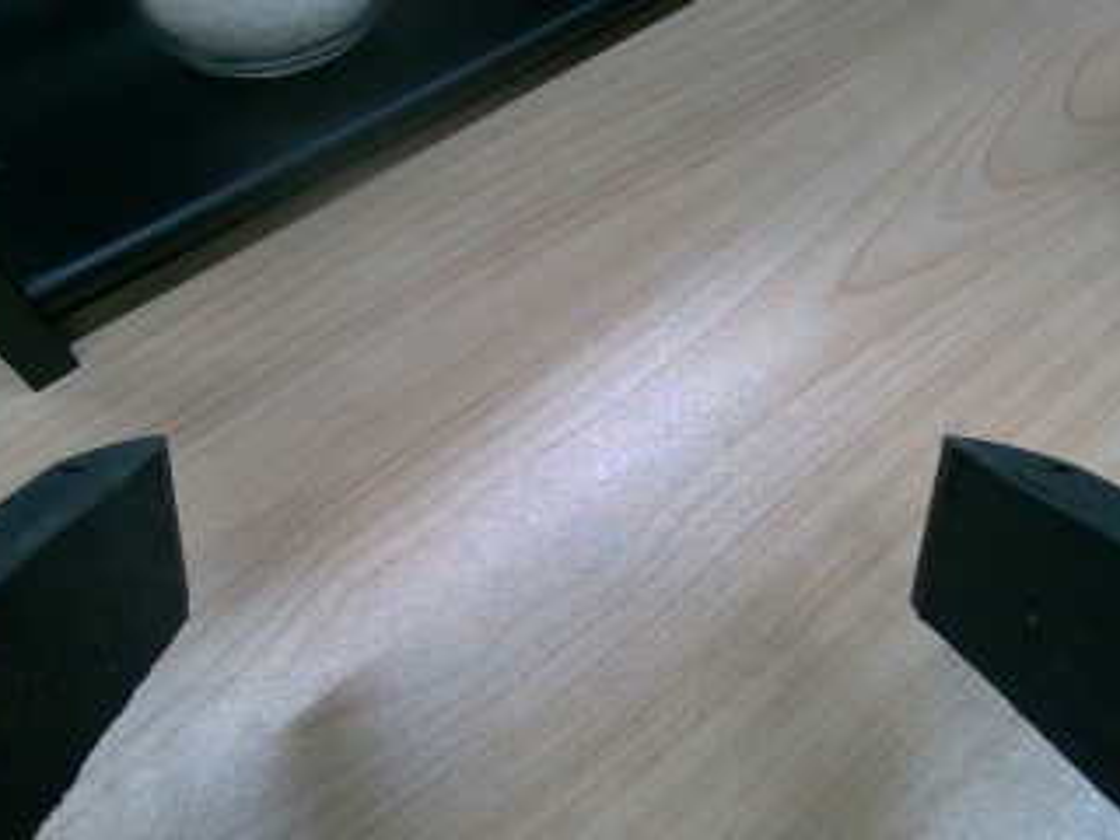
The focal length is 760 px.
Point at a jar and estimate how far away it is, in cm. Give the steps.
Pixel: (246, 40)
Edges: (155, 38), (362, 38)
Size in the image = 362 − 155 = 207 px
Physical size ≈ 5.1 cm
Distance = focal length × physical size / size in the image = 760 × 5.1 / 207 = 18.7 cm
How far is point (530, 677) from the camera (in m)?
0.109
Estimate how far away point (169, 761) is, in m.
0.107
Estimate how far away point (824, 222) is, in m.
0.154
